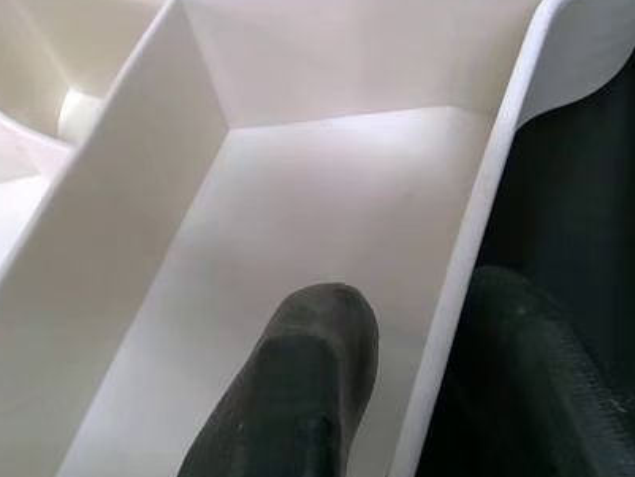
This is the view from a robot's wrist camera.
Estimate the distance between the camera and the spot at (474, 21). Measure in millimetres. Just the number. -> 118
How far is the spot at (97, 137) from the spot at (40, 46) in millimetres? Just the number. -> 49
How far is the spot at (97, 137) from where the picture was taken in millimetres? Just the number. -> 109
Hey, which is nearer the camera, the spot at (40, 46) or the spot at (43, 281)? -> spot at (43, 281)
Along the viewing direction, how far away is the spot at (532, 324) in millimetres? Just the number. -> 72
